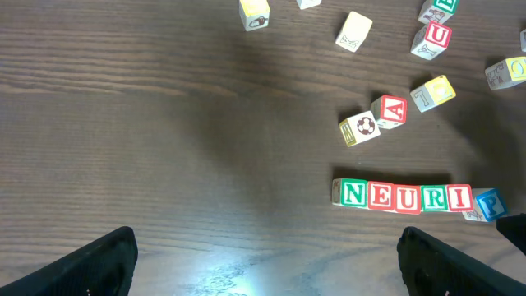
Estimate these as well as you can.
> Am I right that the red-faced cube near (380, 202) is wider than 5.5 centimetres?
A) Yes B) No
B)
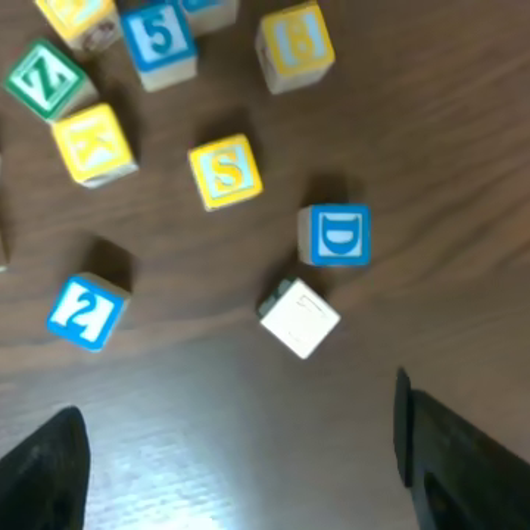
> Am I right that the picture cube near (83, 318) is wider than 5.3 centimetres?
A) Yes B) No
B)
